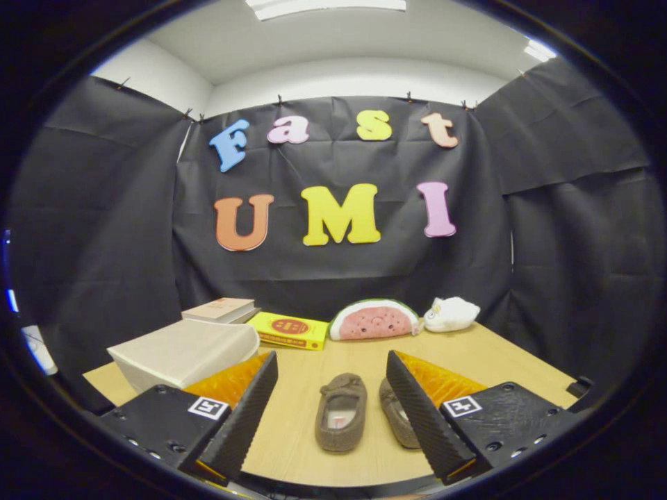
Is the table at [499, 351] nearer to the point the photo was taken from than the spot at pixel [351, 212]? Return a boolean.
true

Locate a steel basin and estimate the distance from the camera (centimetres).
not found

Estimate the distance from the camera to the spot at pixel [338, 212].
approx. 104.4 cm

Say the depth of the spot at pixel [193, 163].
approx. 108.7 cm

